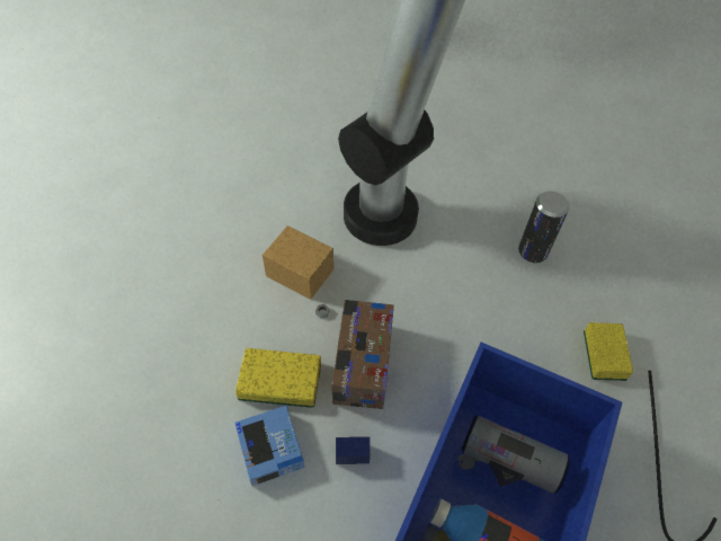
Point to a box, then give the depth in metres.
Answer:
(269, 445), 0.878 metres

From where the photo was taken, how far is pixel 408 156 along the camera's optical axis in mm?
959

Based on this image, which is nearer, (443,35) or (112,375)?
(443,35)

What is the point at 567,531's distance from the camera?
31.69 inches

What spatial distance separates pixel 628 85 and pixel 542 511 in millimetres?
946

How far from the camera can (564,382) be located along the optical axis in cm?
83.8

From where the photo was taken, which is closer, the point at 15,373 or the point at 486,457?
the point at 486,457

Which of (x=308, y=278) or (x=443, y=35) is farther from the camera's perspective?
(x=308, y=278)

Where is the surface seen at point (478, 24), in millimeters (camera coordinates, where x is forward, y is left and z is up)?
(1465, -270, 565)

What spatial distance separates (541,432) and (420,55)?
1.798 ft

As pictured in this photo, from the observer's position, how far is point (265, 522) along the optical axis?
0.850 m

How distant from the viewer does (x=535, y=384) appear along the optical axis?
876 mm

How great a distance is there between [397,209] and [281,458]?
0.441 m

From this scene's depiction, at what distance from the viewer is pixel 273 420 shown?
89.7cm

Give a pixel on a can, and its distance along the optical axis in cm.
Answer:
(543, 225), 100.7 cm

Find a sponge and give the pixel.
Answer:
[607, 352]

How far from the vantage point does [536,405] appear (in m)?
0.918

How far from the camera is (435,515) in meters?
0.759

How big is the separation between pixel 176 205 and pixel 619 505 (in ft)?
2.784

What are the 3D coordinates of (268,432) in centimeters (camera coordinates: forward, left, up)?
(88.8, 12.4, -22.0)
